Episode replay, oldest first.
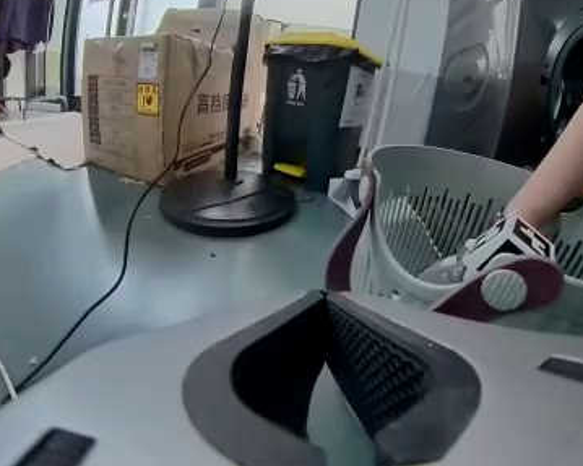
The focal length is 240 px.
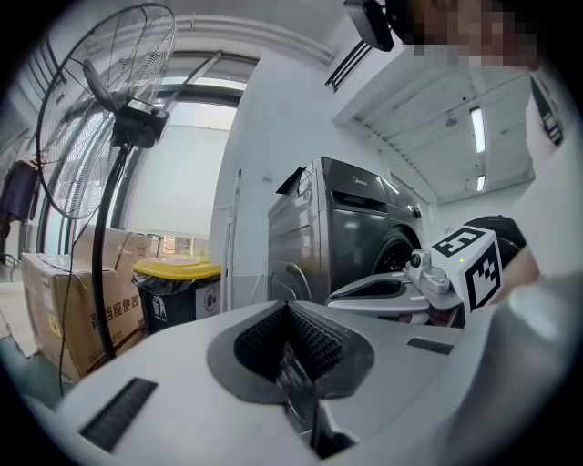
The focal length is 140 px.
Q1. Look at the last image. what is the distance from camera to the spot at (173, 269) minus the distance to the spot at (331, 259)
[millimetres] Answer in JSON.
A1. {"estimate_mm": 156}

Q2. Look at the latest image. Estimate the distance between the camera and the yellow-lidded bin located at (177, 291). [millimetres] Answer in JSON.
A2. {"estimate_mm": 375}

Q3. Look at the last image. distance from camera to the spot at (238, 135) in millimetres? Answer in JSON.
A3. {"estimate_mm": 970}

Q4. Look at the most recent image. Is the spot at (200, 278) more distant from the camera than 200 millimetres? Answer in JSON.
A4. {"estimate": true}

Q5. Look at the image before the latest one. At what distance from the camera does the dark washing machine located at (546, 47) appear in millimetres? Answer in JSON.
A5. {"estimate_mm": 215}

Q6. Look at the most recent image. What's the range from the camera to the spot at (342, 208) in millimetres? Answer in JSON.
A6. {"estimate_mm": 272}

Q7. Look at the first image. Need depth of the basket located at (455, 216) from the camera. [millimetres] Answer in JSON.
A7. {"estimate_mm": 342}

